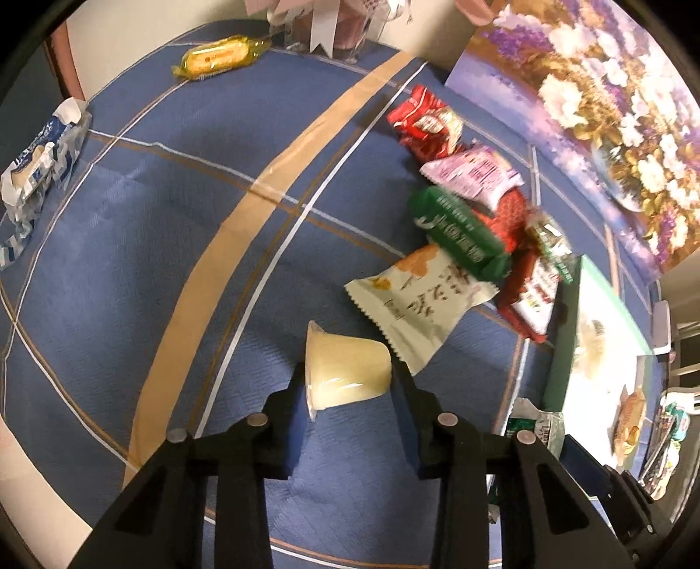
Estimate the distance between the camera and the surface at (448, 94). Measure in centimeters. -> approx. 26.3 cm
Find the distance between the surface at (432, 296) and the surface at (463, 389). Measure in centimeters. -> approx. 6.9 cm
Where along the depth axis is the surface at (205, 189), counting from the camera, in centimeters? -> approx. 16.2 cm
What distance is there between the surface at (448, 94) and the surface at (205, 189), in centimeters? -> approx. 32.4 cm
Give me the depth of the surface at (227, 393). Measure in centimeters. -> approx. 13.5 cm
